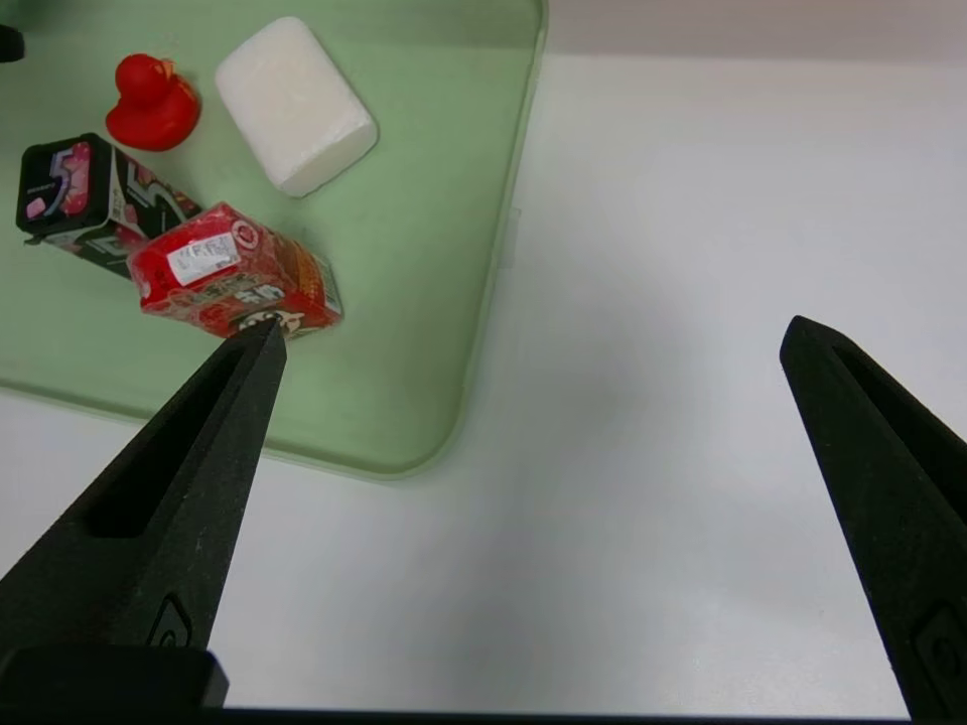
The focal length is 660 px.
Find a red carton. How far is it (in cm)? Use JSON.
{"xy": [225, 275], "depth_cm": 24.5}
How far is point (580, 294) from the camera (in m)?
0.302
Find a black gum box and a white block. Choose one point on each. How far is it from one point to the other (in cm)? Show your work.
Black gum box: at (100, 207), depth ≈ 28.0 cm
White block: at (301, 117), depth ≈ 32.5 cm
Gap across the image ≈ 9.4 cm
Depth gap = 32.5 − 28.0 = 4.5 cm
Straight-line distance = √(gap across the image² + depth gap²) = √(9.4² + 4.5²) = 10.4 cm
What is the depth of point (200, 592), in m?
0.083
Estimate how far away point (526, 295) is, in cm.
30.8
